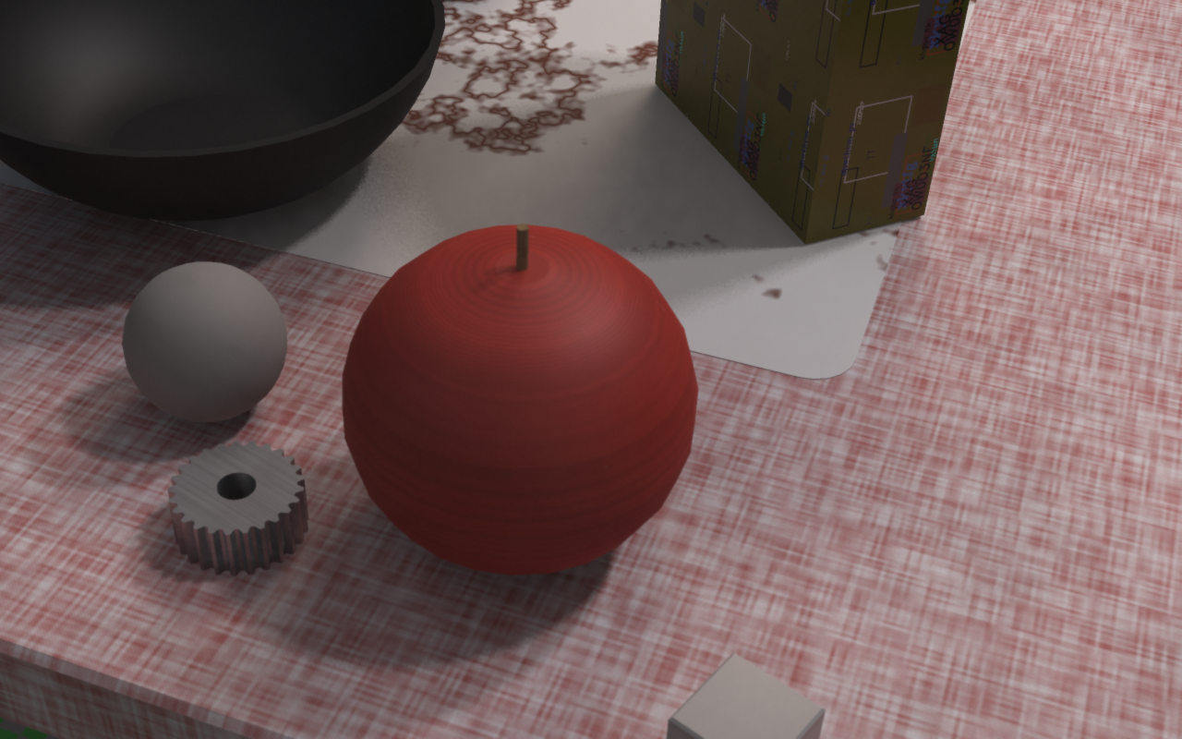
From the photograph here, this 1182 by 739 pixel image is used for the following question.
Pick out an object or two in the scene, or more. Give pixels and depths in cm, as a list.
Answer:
- bowl (205,97): 51.1 cm

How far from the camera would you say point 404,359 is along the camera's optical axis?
0.325 m

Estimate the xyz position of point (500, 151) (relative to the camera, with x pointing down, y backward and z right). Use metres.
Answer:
(-0.069, -0.501, -0.029)

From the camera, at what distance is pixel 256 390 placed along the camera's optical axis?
385 mm

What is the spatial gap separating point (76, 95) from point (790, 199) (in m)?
0.226

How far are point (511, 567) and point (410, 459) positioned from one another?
3.4cm

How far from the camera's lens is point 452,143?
0.504 meters

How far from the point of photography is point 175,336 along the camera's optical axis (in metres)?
0.373

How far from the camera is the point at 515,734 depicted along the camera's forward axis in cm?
33.0

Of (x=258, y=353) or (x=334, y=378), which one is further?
(x=334, y=378)

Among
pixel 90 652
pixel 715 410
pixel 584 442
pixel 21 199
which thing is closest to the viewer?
pixel 584 442

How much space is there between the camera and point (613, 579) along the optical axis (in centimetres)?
36.4

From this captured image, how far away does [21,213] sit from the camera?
0.466m

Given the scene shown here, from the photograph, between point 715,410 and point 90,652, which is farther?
point 715,410

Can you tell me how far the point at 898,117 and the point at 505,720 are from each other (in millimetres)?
216

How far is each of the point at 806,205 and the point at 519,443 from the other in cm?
17.5

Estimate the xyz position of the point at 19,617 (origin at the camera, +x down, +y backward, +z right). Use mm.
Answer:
(55, -349, -126)

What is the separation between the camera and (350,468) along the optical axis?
389 mm
